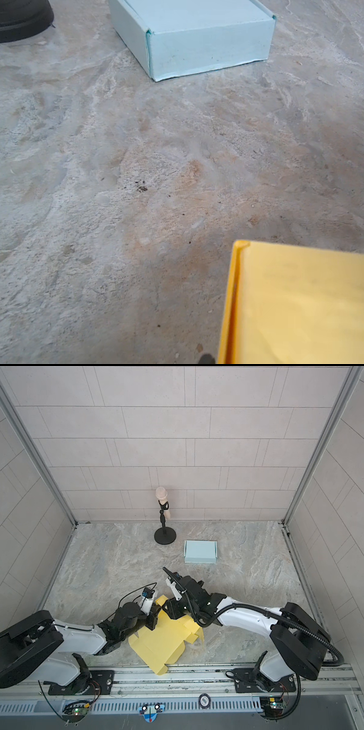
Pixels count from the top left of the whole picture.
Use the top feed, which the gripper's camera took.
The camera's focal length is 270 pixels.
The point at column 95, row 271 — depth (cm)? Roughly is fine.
About 16 centimetres.
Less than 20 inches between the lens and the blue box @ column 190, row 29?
Yes
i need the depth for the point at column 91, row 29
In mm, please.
Depth: 349 millimetres.
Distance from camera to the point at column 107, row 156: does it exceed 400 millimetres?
No
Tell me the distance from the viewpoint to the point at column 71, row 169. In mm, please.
214 millimetres from the camera.
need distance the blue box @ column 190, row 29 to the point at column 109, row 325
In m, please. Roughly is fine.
roughly 0.25 metres
